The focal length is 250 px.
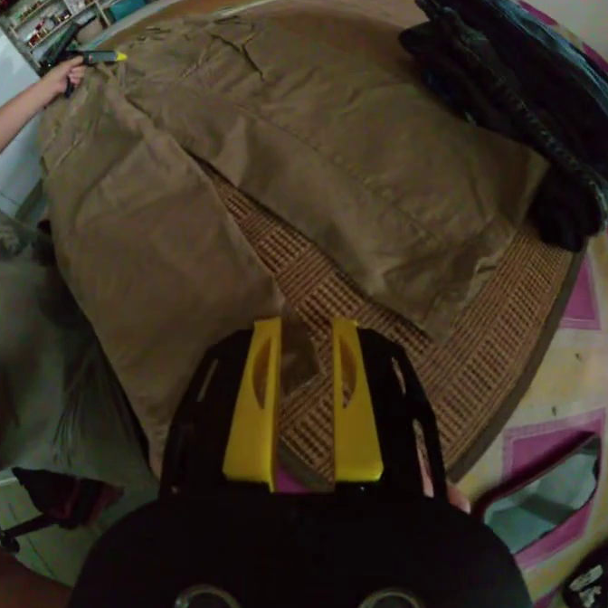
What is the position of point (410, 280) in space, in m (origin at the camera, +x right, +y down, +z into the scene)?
(0.085, -0.019, 0.195)

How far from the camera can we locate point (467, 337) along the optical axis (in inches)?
7.27

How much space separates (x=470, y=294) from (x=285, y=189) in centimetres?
18.3

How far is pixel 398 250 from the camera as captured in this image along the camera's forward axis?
200 mm

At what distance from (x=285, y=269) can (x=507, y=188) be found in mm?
246

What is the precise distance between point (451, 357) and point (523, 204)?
0.601ft

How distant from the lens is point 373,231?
0.204 m

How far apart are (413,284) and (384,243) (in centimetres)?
4.0

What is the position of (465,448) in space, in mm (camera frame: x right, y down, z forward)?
(131, 114, 163)

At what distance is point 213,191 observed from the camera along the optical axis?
0.225 metres

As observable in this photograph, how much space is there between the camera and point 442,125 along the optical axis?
23.1 cm

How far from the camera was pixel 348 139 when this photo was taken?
23.1cm

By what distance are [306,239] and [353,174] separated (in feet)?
0.254

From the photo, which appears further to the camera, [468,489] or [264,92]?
[264,92]

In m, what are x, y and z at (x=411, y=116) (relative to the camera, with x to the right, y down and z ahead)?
(0.121, -0.218, 0.238)

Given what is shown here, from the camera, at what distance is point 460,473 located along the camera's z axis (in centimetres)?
15.8

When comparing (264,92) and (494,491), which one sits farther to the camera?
(264,92)

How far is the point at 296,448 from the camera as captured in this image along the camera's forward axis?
0.562 feet

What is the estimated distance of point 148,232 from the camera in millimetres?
220

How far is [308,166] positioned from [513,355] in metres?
0.250
